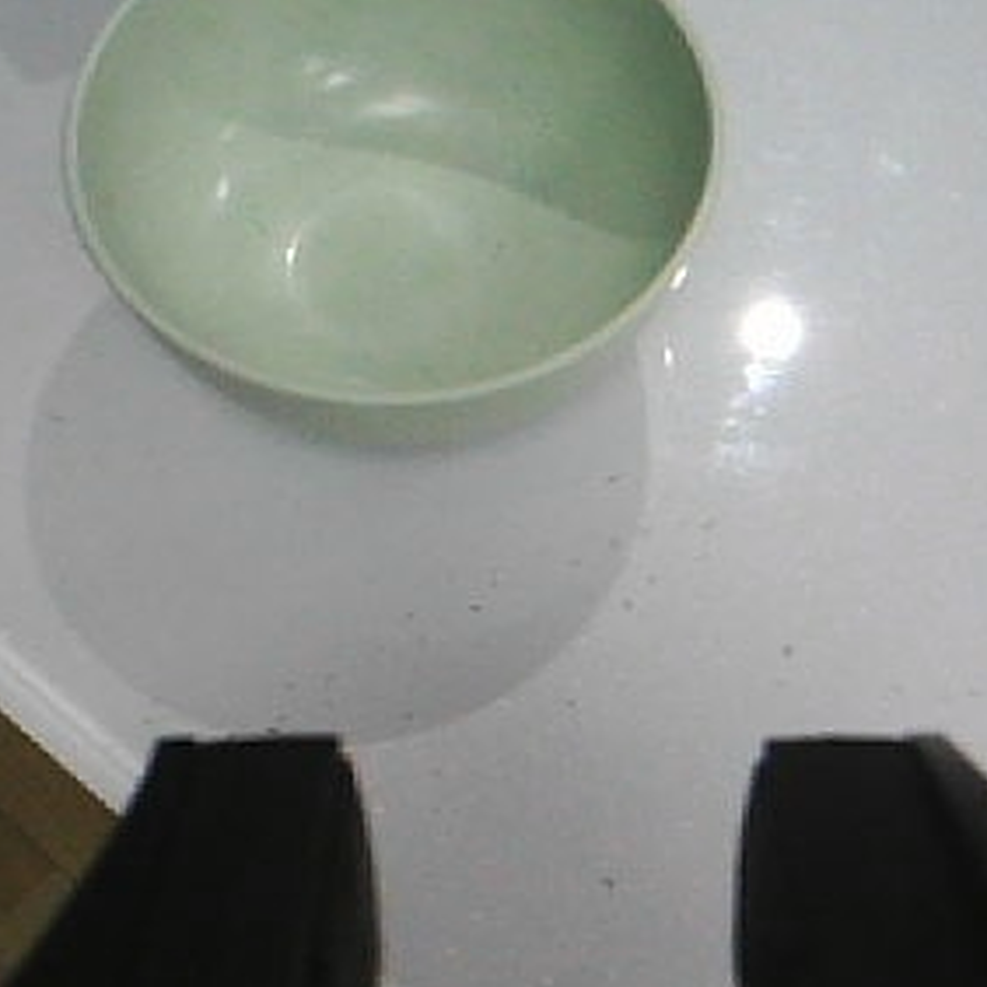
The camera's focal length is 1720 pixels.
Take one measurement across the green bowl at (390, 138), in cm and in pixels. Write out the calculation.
Physical span ~ 12.9 cm
Edge pixels: (68, 148), (712, 148)
Apparent span = 712 - 68 = 644 px
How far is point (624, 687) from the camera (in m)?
0.357
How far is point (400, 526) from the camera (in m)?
0.374
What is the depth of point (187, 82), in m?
0.381
